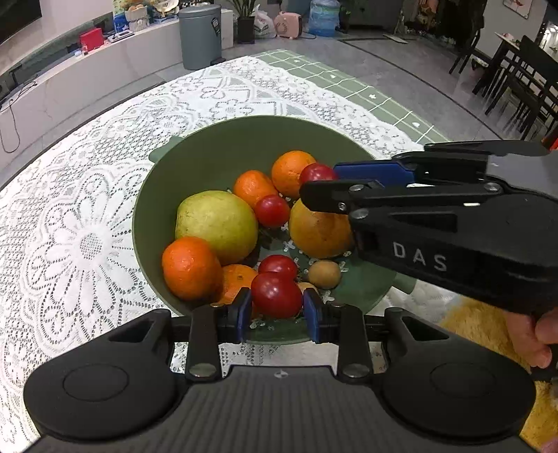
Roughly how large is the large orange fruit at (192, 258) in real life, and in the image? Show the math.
Physical size: about 4.1 cm
Opposite edges: (192, 236), (192, 300)
Size in the image = 300 - 236 = 64 px
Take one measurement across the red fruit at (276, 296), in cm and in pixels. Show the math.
Physical size: about 2.7 cm
Opposite edges: (276, 272), (276, 317)
Size in the image = 317 - 272 = 45 px
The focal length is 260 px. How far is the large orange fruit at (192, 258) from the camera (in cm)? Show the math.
Distance from the camera = focal length * physical size / size in the image = 260 * 4.1 / 64 = 16.7 cm
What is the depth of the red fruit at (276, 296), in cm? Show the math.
Distance from the camera = focal length * physical size / size in the image = 260 * 2.7 / 45 = 15.6 cm
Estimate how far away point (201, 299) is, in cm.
16.8
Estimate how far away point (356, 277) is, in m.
0.20
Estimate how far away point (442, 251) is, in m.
0.07
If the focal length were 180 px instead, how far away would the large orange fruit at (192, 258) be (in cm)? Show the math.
Distance from the camera = focal length * physical size / size in the image = 180 * 4.1 / 64 = 11.5 cm
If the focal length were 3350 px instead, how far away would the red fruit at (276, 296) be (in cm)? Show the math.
Distance from the camera = focal length * physical size / size in the image = 3350 * 2.7 / 45 = 201.0 cm
